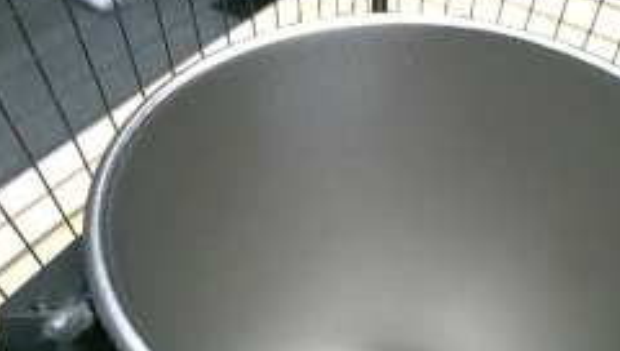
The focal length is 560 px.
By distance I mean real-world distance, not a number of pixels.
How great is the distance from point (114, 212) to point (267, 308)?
4.8 centimetres

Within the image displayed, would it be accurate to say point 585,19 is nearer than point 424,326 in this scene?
No

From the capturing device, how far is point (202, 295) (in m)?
0.091

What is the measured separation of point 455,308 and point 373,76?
0.050m

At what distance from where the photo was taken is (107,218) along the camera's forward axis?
0.207ft

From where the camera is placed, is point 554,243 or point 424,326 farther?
point 424,326

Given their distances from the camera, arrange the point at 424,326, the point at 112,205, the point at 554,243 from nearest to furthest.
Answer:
the point at 112,205
the point at 554,243
the point at 424,326

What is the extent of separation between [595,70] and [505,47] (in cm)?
1.4

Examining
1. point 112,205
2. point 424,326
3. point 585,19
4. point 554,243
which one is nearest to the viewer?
point 112,205

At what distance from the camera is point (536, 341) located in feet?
0.315

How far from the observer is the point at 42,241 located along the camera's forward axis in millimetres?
273

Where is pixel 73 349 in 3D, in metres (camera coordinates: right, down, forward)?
(-0.025, 0.019, 0.062)

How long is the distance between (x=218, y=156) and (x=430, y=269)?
0.049 meters

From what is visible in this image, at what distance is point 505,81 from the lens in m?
0.087

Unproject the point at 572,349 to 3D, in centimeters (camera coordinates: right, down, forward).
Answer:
(4.3, 2.9, 8.8)

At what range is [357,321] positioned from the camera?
0.120m

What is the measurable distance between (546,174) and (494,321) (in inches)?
1.26

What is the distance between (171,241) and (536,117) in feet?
0.192

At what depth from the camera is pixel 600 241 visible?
8.3 cm

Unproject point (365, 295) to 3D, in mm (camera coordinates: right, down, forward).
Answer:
(12, 25, 117)

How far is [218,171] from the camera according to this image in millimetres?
90

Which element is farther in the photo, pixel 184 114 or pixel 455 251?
pixel 455 251

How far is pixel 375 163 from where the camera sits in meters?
0.103
